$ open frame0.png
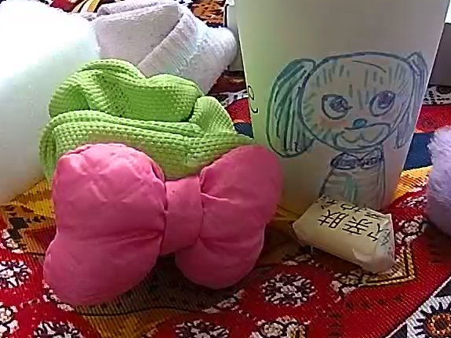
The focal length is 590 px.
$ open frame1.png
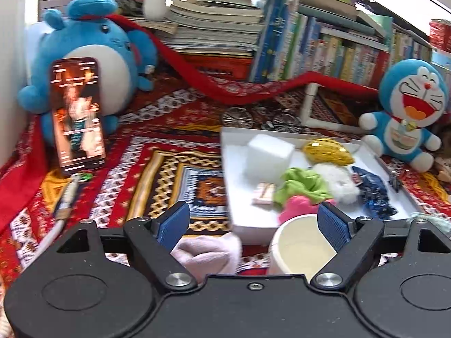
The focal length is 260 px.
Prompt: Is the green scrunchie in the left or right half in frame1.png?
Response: right

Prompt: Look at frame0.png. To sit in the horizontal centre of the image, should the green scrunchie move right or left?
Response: right

